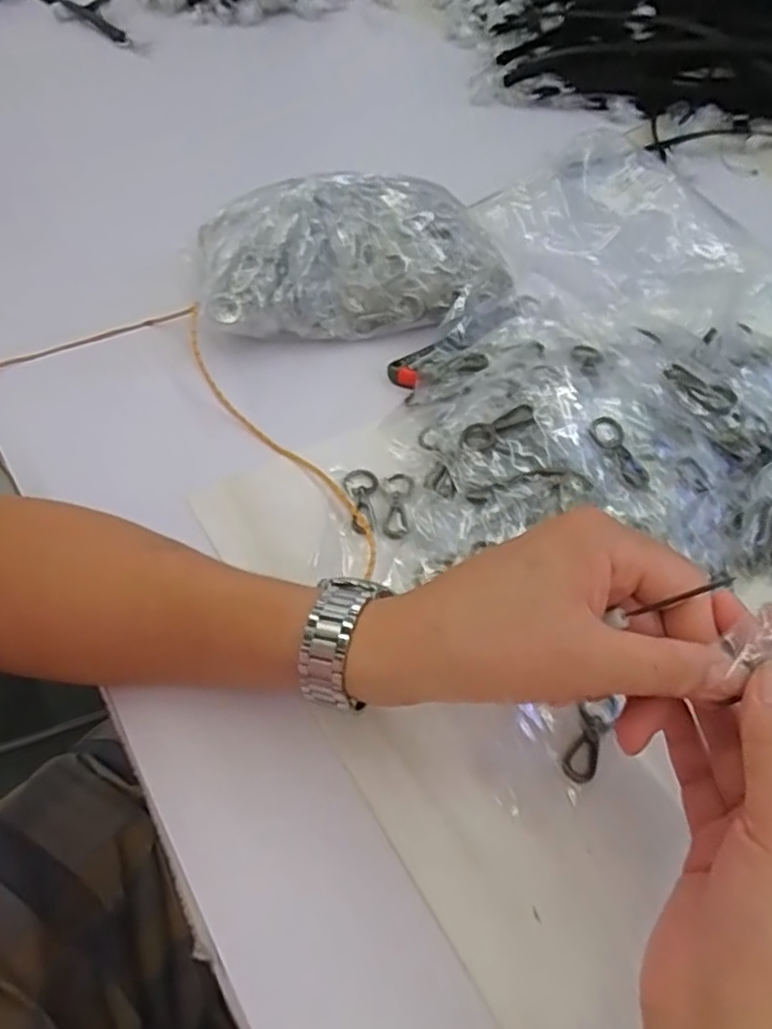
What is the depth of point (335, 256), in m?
0.491
